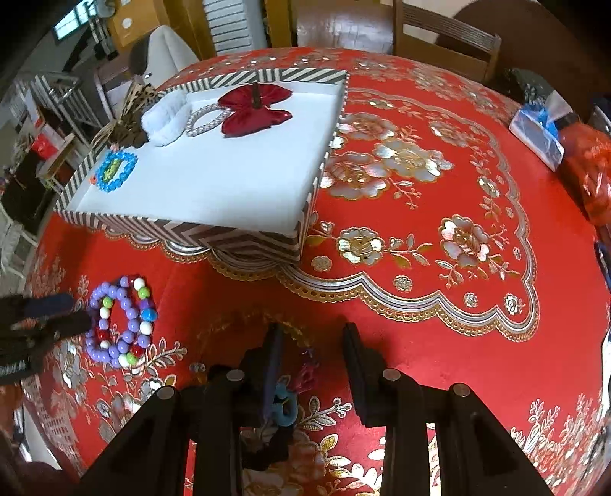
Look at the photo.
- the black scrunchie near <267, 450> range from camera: 0.09m
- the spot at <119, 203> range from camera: 0.18m
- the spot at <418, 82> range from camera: 0.25m
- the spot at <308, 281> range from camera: 0.14m
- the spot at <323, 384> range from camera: 0.12m
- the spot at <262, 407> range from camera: 0.06m
